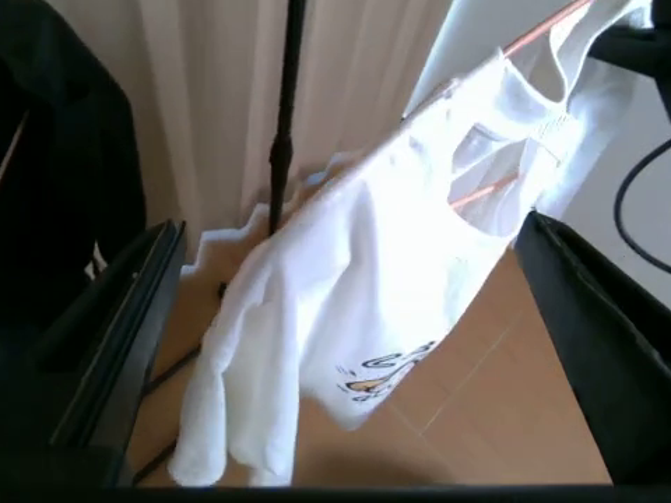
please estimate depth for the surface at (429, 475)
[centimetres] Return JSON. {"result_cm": 120.5}
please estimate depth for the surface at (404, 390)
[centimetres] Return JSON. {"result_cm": 130.6}
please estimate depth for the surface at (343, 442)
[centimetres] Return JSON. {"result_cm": 121.0}
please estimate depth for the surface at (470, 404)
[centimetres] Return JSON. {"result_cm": 131.7}
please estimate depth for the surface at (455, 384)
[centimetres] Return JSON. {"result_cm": 134.2}
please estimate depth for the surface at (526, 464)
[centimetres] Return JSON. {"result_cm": 125.2}
